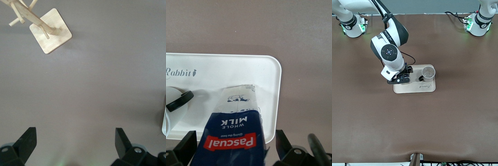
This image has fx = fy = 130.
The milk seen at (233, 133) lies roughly 3.5 centimeters from the fingertips.
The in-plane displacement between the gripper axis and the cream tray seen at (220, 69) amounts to 4.3 centimeters to the left and 7.5 centimeters up.
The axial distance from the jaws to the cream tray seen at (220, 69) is 14.6 centimeters.
